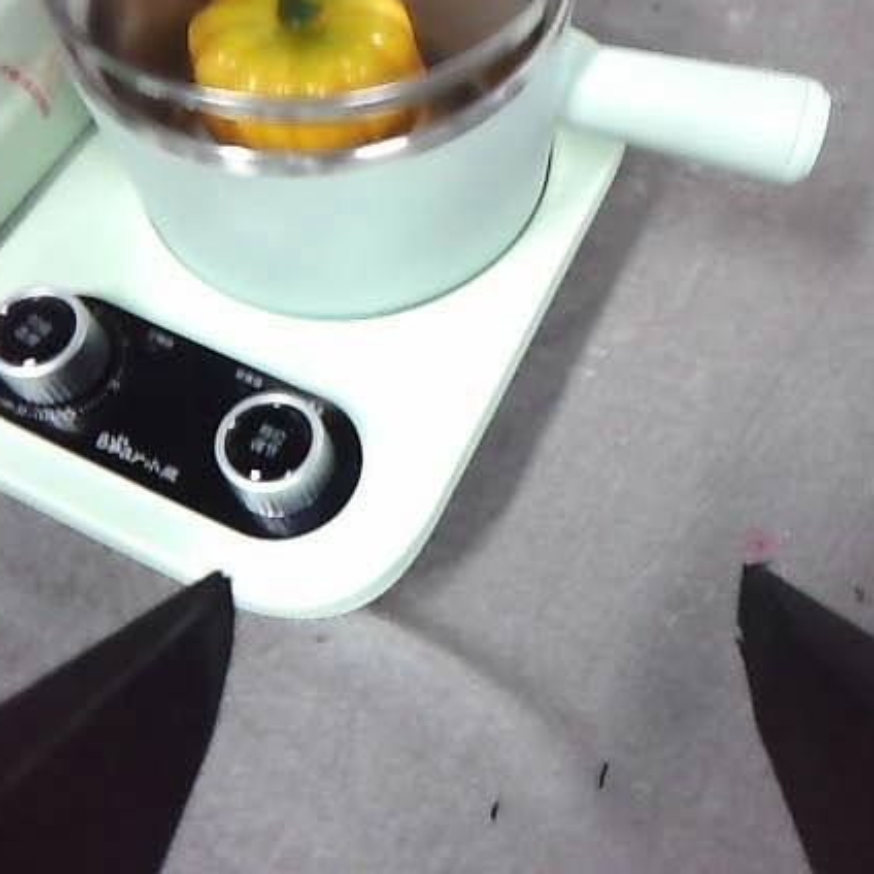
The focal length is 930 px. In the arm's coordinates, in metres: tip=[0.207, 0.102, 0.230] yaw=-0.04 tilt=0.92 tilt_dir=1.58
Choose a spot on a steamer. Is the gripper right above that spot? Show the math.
Steamer: pixel (365, 217)
Spot straight below the gripper: (515, 803)
Error right in the picture ≈ -0.041 m
Error up in the picture ≈ 0.141 m
Picture right, in the arm's axes = (cos(yaw), sin(yaw)) = (cos(-0.04), sin(-0.04)) = (0.999, -0.040)
Picture up, in the arm's axes = (-sin(yaw), cos(yaw)) = (0.040, 0.999)
Move = error right × picture right + error up × picture up = -0.041 × (0.999, -0.040) + 0.141 × (0.040, 0.999) = (-0.035, 0.142) m
Target = tip + move = (0.207, 0.102) + (-0.035, 0.142) = (0.172, 0.244) m
Length of the move = √((-0.035)² + 0.142²) = 0.146 m
Lined up (within 0.02 m)? 0.146 ≥ 0.02, so no
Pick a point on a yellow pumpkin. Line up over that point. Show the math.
Yellow pumpkin: pixel (301, 50)
Spot straight below the gripper: (515, 803)
Error right in the picture ≈ -0.068 m
Error up in the picture ≈ 0.214 m
Picture right, in the arm's axes = (cos(yaw), sin(yaw)) = (cos(-0.04), sin(-0.04)) = (0.999, -0.040)
Picture up, in the arm's axes = (-sin(yaw), cos(yaw)) = (0.040, 0.999)
Move = error right × picture right + error up × picture up = -0.068 × (0.999, -0.040) + 0.214 × (0.040, 0.999) = (-0.059, 0.217) m
Target = tip + move = (0.207, 0.102) + (-0.059, 0.217) = (0.148, 0.319) m
Length of the move = √((-0.059)² + 0.217²) = 0.225 m
Lined up before the move (within 0.02 m)? 0.225 ≥ 0.02, so no
